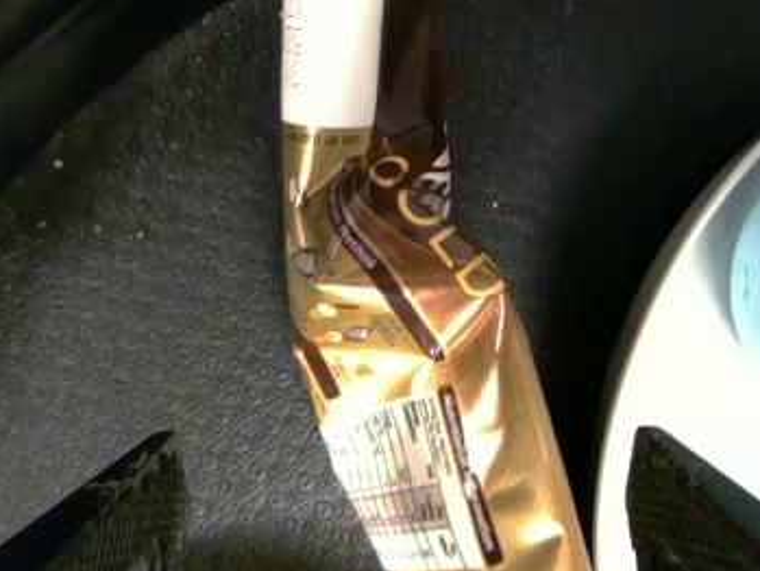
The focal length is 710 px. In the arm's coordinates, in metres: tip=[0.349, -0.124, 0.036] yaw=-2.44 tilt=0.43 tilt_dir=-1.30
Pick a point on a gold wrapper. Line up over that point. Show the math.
Gold wrapper: at (414, 356)
Where the gripper would land: (376, 403)
Gap right in the image ≈ 0.006 m
Gap up in the image ≈ 0.009 m
Image right, in the arm's axes = (cos(yaw), sin(yaw)) = (cos(-2.44), sin(-2.44)) = (-0.764, -0.645)
Image up, in the arm's axes = (-sin(yaw), cos(yaw)) = (0.645, -0.764)
Move = gap right × image right + gap up × image up = 0.006 × (-0.764, -0.645) + 0.009 × (0.645, -0.764) = (0.001, -0.011) m
New position = tip + move = (0.349, -0.124) + (0.001, -0.011) = (0.350, -0.135) m
Length of the move = √(0.001² + (-0.011)²) = 0.011 m
Lined up already (within 0.02 m)? 0.011 < 0.02, so yes
